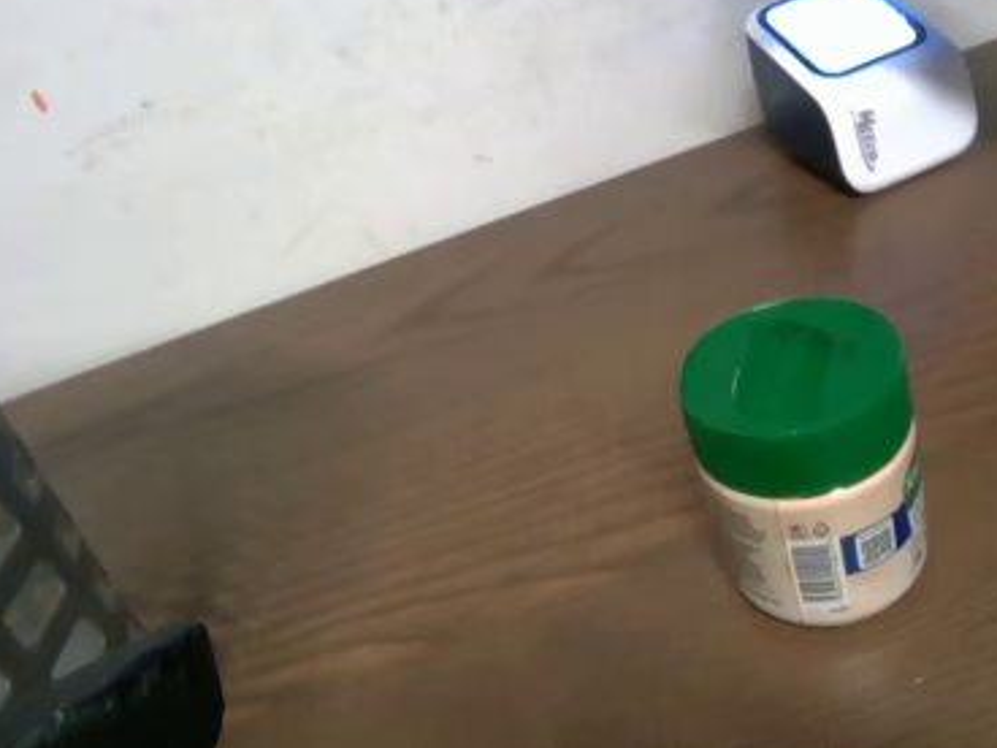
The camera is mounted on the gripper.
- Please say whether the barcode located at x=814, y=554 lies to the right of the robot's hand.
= Yep.
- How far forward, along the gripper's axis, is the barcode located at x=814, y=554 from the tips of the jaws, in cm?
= 13.4
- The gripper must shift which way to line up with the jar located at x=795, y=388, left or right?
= right
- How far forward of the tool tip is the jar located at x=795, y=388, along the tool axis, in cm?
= 14.8
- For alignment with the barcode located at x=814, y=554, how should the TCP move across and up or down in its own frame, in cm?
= right 5.4 / down 9.1
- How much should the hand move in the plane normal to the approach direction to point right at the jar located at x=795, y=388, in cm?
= right 4.7 / down 4.3
